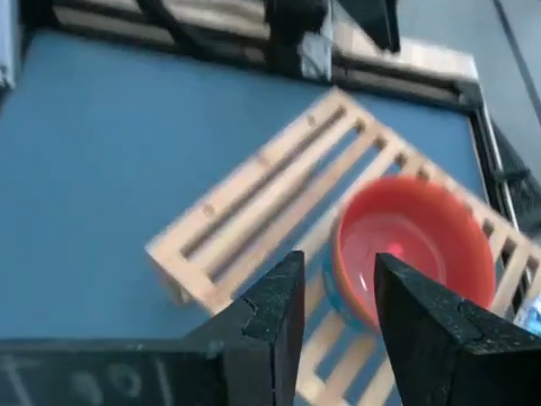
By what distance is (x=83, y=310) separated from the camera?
418 millimetres

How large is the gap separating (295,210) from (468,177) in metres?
0.408

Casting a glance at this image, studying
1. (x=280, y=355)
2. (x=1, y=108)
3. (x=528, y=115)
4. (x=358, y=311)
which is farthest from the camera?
(x=528, y=115)

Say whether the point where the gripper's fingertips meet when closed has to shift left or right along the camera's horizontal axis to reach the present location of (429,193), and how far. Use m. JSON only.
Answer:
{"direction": "right", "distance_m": 0.102}

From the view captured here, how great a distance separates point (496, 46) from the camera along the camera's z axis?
5.923ft

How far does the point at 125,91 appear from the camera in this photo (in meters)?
0.577

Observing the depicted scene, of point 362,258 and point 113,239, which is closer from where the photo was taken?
point 362,258

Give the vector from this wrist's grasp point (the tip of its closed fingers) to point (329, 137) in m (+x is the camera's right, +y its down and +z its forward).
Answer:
(0.036, -0.081, 0.236)

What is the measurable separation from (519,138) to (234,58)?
4.839 ft

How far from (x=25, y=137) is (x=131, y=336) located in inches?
12.21

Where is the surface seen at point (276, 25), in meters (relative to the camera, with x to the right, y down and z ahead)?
(0.010, -0.259, 0.534)

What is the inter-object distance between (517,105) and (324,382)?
186.9cm

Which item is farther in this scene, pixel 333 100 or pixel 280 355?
pixel 333 100

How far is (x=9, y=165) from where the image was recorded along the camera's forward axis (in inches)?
19.42

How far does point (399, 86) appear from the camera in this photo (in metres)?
0.620

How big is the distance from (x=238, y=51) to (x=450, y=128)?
0.393 metres

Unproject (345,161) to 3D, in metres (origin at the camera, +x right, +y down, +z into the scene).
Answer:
(0.070, -0.038, 0.333)

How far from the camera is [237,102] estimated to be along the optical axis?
604 millimetres

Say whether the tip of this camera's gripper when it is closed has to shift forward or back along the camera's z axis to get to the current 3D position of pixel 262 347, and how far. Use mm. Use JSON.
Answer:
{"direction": "back", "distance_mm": 52}

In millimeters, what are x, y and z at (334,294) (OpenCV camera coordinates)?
(47, 68, 266)

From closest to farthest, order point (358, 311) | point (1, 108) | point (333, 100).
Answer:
1. point (358, 311)
2. point (333, 100)
3. point (1, 108)

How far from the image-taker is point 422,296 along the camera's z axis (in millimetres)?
73

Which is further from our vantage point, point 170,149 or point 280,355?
point 170,149

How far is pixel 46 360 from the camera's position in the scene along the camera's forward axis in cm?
3.8

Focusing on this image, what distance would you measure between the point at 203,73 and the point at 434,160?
1.345ft

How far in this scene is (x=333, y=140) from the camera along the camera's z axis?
342 mm

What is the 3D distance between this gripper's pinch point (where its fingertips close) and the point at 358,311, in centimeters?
14.4
